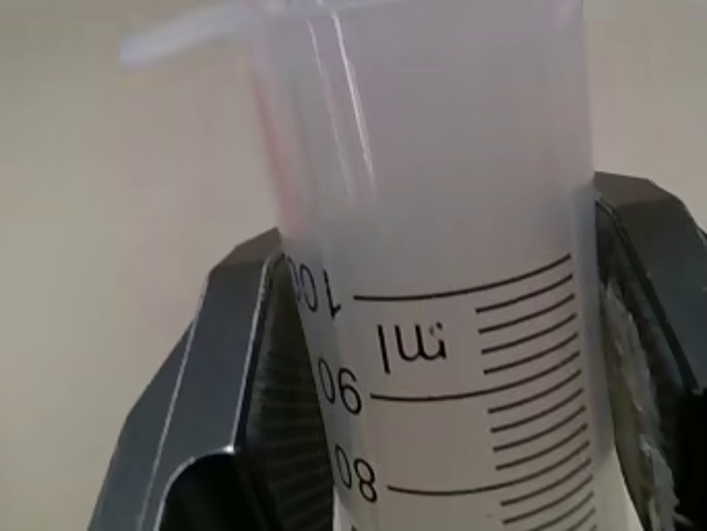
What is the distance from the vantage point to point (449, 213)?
0.236 ft

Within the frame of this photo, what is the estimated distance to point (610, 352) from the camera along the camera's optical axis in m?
0.08

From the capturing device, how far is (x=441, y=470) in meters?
0.08

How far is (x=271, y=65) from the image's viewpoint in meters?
0.07

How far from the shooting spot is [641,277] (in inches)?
2.70

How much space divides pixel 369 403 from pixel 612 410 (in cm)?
2.5

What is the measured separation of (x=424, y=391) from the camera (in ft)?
0.25

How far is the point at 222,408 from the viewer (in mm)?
65

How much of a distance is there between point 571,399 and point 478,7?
1.51 inches

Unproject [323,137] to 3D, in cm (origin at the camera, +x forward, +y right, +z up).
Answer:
(7.2, -0.3, 1.1)

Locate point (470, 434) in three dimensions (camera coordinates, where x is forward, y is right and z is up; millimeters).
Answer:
(78, 11, -16)

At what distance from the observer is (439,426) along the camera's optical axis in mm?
78

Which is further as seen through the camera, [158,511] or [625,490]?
[625,490]

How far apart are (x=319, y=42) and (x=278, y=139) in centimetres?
1.1

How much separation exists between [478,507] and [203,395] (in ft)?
0.10

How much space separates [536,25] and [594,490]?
4.6cm

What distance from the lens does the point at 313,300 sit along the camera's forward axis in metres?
0.08

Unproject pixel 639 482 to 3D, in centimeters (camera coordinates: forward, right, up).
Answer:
(7.4, 2.6, -1.9)

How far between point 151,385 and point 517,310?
33mm
